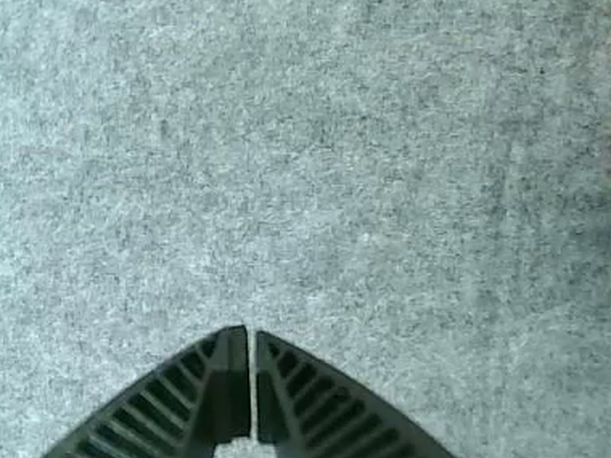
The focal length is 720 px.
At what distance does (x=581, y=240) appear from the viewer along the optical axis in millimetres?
230

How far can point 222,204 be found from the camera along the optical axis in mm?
277

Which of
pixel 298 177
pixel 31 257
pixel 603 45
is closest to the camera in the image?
pixel 603 45

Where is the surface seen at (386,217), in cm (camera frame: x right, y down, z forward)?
(2.8, -0.4, 25.3)

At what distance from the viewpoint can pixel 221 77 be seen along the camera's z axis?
28.7 cm

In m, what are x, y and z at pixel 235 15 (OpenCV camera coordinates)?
(-0.028, -0.085, 0.289)

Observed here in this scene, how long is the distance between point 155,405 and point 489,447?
0.492 feet

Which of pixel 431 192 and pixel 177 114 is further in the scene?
pixel 177 114

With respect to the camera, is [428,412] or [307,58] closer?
[428,412]

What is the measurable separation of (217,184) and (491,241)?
0.105m

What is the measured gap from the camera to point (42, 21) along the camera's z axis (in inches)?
12.78

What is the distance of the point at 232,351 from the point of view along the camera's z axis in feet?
0.418

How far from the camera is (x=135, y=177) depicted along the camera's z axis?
0.964 feet

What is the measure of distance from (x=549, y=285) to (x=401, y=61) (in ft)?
0.305

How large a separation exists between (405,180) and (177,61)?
0.110 meters

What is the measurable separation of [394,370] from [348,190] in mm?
65

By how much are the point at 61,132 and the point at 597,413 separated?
234 millimetres

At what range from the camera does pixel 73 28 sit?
318 millimetres

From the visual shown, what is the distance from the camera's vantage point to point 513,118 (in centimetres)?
24.3

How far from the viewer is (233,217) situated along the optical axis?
0.275 metres

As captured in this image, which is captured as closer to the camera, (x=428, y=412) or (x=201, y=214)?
(x=428, y=412)

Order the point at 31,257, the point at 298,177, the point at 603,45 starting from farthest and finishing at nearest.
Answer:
the point at 31,257, the point at 298,177, the point at 603,45

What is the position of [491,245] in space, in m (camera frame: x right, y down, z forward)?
(0.061, 0.005, 0.239)
